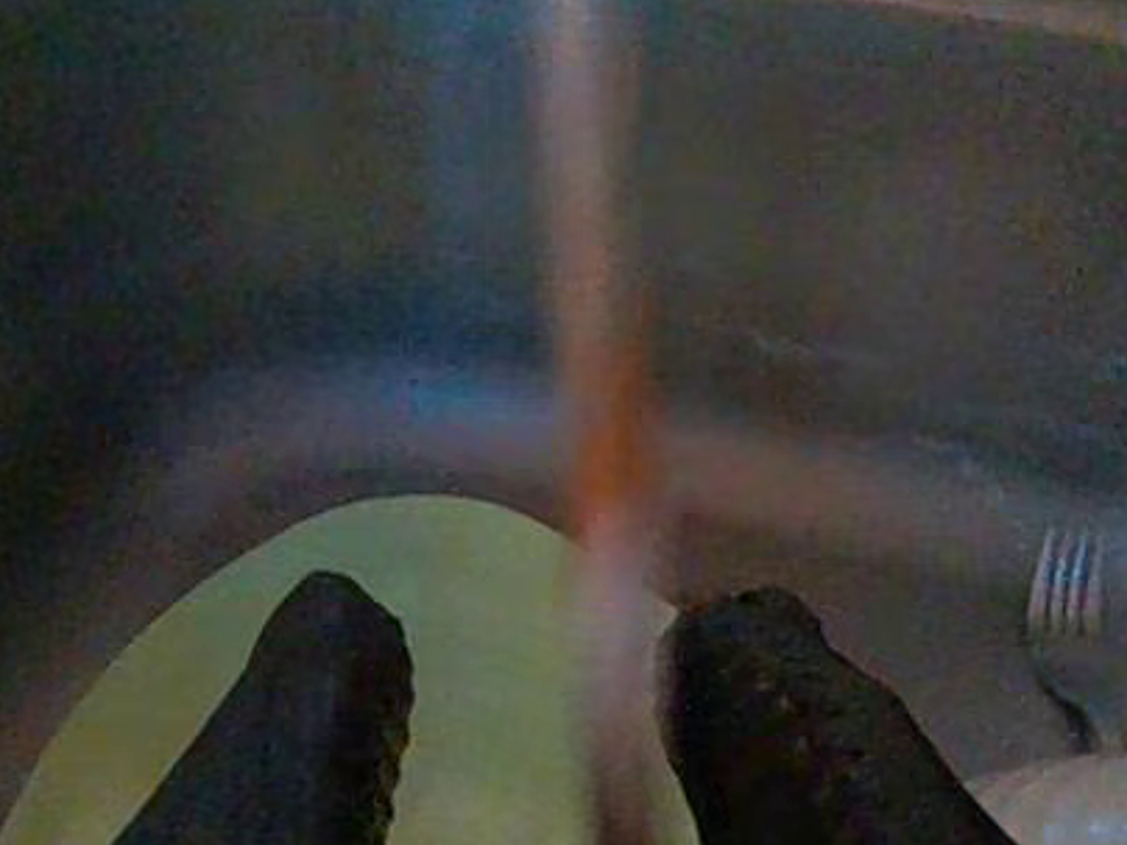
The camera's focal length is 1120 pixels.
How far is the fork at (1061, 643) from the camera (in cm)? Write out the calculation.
Actual size: about 2.5 cm
Edges: (1031, 647), (1103, 639)
Size in pixels = sqrt((1103 - 1031)^2 + (647 - 639)^2) = 72 px
Distance = focal length * actual size / size in pixels = 1120 * 2.5 / 72 = 38.9 cm
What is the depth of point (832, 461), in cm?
40.2
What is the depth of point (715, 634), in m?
0.093
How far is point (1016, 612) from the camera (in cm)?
39.0
